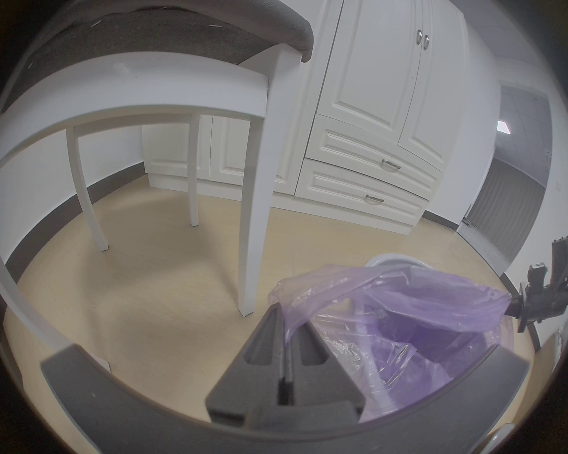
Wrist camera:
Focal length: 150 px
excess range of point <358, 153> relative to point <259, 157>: 446 millimetres
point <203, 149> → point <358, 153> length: 669 millimetres
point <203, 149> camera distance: 575 millimetres
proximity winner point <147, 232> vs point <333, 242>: point <147, 232>
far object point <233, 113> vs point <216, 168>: point <216, 168>
